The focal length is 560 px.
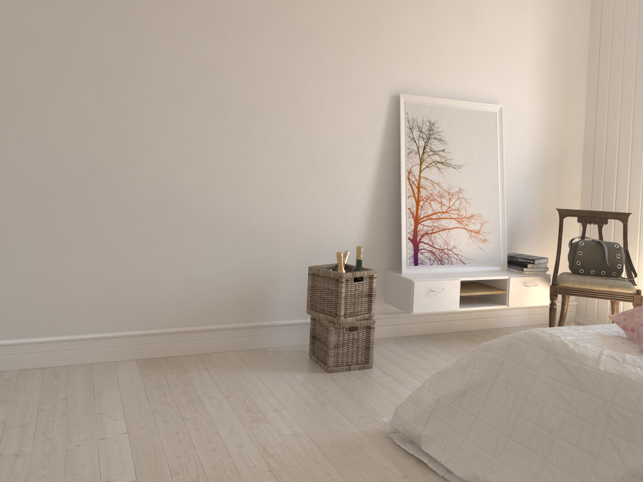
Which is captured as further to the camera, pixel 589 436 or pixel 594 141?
pixel 594 141

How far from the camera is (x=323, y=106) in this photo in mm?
3419

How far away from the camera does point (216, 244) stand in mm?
3266

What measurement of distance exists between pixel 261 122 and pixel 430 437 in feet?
6.38

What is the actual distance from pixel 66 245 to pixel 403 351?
2018mm

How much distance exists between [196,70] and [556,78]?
8.85 ft

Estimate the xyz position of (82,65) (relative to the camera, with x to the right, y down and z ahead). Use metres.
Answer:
(-1.24, -0.91, 2.86)

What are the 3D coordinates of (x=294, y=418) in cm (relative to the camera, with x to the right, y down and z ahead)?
(-12, 76, 252)

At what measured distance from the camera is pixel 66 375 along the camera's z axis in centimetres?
288

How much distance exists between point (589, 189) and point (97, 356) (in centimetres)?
361

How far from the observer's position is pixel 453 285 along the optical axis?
140 inches

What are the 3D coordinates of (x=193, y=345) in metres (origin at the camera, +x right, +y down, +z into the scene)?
(-0.73, 0.59, 3.28)

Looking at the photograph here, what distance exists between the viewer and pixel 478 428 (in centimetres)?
211

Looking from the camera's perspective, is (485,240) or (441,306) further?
(485,240)

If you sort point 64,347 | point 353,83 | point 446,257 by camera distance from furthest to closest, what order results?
1. point 446,257
2. point 353,83
3. point 64,347

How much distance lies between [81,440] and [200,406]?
0.52m

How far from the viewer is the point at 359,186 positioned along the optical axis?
11.8ft

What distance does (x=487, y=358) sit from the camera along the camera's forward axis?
87.4 inches

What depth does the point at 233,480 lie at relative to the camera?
6.63 feet

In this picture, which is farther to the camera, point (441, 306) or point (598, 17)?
point (598, 17)

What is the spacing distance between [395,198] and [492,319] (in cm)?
120

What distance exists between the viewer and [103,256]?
3031 mm

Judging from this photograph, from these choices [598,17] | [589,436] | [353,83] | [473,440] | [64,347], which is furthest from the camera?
[598,17]
